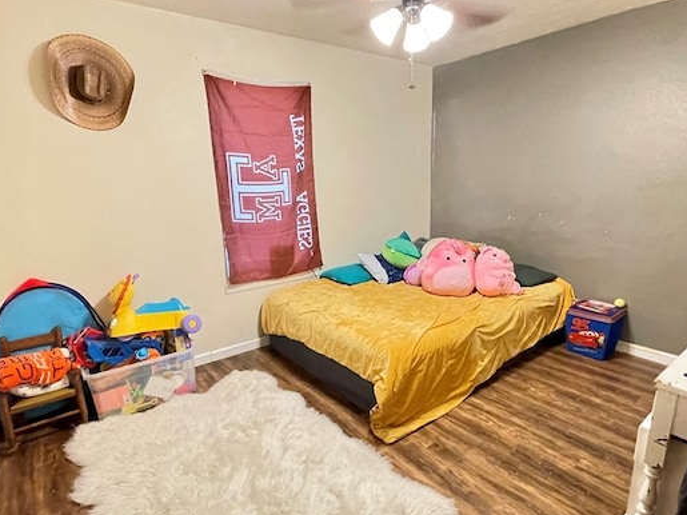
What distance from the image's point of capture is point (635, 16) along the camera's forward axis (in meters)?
2.68

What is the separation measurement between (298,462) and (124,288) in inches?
56.1

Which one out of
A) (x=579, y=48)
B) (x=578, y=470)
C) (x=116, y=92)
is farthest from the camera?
(x=579, y=48)

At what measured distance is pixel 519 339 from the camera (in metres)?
2.71

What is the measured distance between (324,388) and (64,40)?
2.46 metres

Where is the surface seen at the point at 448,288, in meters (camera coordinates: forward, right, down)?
(2.96, 0.77, 0.23)

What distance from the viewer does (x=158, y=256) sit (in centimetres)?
277

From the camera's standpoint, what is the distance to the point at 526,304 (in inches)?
110

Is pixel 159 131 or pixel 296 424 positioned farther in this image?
pixel 159 131

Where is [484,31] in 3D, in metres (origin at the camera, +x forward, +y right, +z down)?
(3.05, 1.05, -1.66)

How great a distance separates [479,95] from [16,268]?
3639mm

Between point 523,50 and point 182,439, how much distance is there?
365cm

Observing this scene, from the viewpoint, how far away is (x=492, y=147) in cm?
361

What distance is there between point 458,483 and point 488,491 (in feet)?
0.43

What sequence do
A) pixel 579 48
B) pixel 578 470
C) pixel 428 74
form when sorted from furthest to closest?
pixel 428 74 > pixel 579 48 > pixel 578 470

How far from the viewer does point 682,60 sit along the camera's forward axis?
2.52 metres

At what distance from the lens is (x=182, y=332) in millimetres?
2563

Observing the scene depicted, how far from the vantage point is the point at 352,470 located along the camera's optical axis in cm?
179

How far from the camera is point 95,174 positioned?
8.25 ft

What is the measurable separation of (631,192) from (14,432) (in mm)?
3973

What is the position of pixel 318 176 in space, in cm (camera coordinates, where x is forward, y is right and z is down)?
(339, -20, -65)

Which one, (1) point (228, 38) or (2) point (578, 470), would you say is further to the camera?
(1) point (228, 38)
